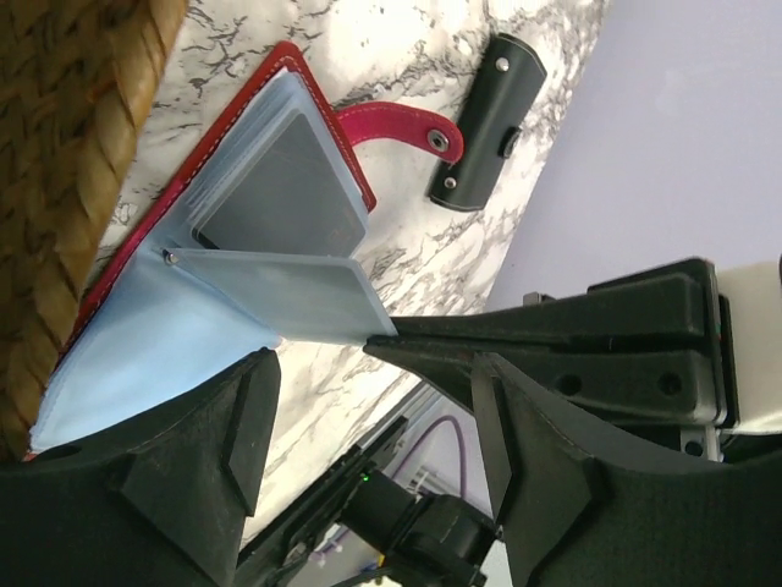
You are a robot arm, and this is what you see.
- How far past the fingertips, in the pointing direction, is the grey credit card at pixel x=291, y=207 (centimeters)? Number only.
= 7.2
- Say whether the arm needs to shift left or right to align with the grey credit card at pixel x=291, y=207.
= left
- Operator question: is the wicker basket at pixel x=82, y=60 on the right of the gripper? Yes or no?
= no
